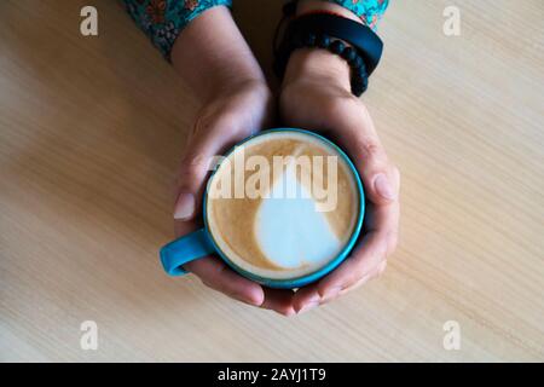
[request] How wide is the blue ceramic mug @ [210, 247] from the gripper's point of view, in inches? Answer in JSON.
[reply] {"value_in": 3.5}
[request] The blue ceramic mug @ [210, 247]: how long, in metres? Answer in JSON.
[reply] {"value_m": 0.128}
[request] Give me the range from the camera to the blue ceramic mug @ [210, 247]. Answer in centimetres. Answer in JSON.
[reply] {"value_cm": 48.6}
